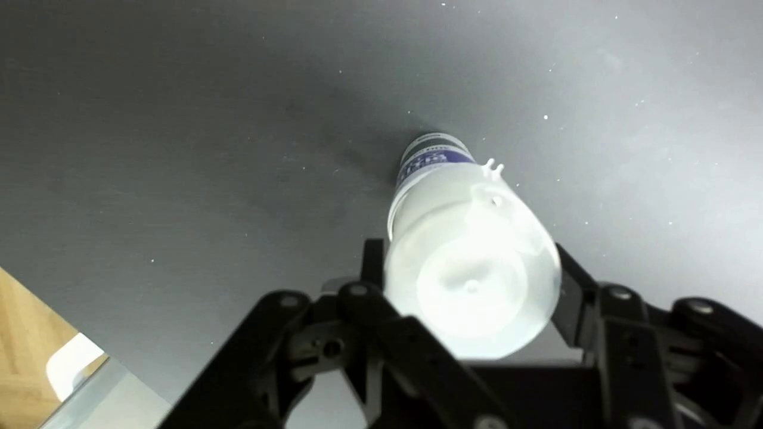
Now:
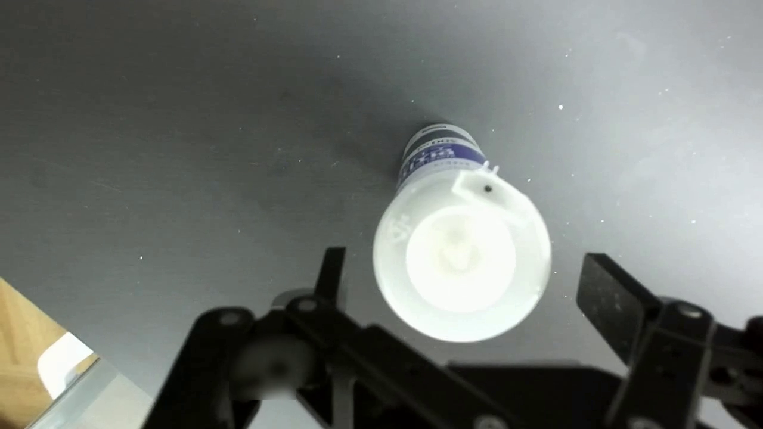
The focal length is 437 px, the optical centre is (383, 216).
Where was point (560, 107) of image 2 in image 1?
[545, 117]
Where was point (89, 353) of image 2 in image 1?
[98, 354]
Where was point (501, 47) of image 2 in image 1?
[490, 63]
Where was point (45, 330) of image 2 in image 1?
[45, 339]
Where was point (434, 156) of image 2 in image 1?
[428, 161]
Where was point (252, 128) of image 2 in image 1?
[259, 137]
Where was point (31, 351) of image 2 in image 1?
[31, 360]
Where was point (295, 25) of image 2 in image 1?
[301, 43]
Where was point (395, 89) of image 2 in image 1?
[393, 101]
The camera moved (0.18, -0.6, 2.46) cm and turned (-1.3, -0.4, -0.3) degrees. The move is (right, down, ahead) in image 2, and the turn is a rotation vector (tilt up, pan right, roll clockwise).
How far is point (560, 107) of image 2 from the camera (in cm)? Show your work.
Match in image 1: (545, 117)
Lens distortion: small
Without the rotation = (545, 117) rotated by (1.3, 0.4, 0.3) degrees = (550, 107)
Shift in x = 550 - 560 = -10 px
Pixels from centre = 550 - 383 = 167 px
Depth = (focal length · move right - pixels from centre · move ahead) / shift = (437 · 0.18 - 167 · 2.46) / (-10) = (78.66 - 410.82) / (-10) = -332.16 / (-10) = 33.2 cm
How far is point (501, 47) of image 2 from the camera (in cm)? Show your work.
Match in image 1: (490, 63)
Lens distortion: small
Without the rotation = (490, 63) rotated by (1.3, 0.4, 0.3) degrees = (495, 52)
Shift in x = 495 - 501 = -6 px, too small to triangulate
Depth by eye ≈ 32.3 cm
